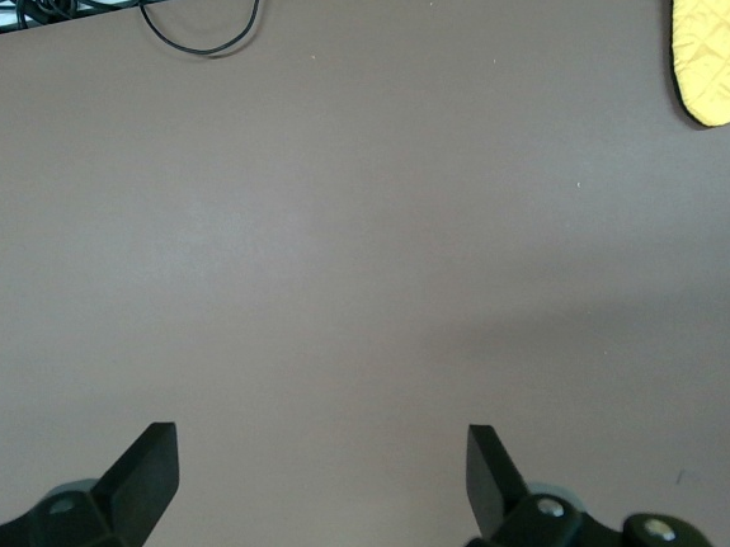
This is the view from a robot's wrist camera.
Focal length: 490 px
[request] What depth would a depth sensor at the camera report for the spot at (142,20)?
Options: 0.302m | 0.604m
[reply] 0.604m
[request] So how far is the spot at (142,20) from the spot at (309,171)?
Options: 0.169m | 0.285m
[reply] 0.285m
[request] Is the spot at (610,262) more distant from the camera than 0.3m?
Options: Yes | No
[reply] Yes
